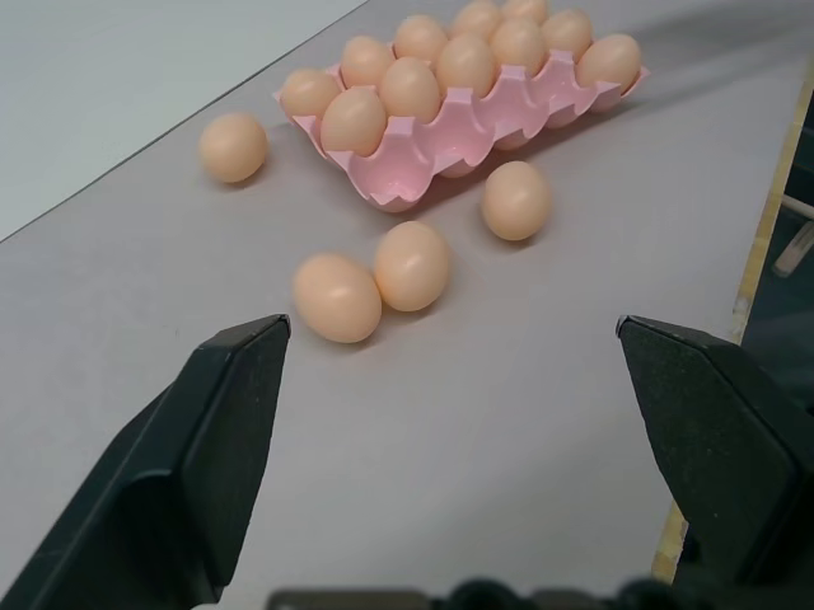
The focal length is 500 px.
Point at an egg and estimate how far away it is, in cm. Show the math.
Position in the image: (337, 299)
Edge pixels: (337, 254), (337, 341)
Size in the image = 341 - 254 = 87 px
Real size ≈ 4.0 cm
Depth = focal length * real size / size in the image = 500 * 4.0 / 87 = 23.0 cm
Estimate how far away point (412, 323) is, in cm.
25.0
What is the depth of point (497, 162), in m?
0.33
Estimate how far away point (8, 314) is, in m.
0.26
